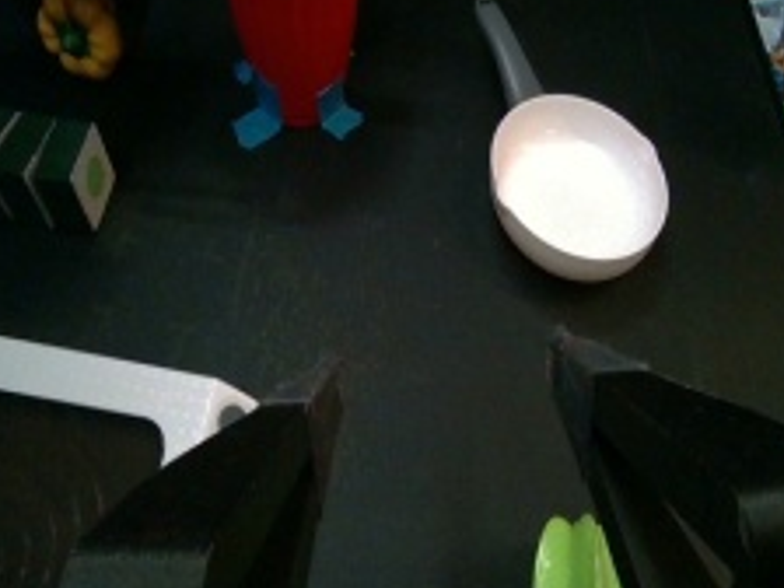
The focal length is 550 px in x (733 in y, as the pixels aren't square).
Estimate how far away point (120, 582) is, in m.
0.07
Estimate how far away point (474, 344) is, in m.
0.34
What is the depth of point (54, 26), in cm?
36.4
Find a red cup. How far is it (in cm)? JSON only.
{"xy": [292, 5], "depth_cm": 32.3}
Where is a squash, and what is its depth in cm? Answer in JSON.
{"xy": [78, 22], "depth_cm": 36.2}
